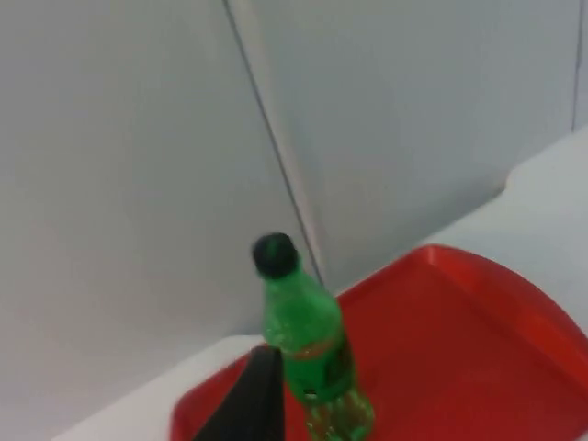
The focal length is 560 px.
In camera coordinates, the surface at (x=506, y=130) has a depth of 0.684 m.
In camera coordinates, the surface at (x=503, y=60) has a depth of 0.622 m.
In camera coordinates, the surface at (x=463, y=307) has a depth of 0.586 m.
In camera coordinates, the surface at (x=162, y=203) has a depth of 0.513 m.
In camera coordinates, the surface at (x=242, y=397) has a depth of 0.093 m.
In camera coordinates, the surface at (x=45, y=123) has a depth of 0.429 m.
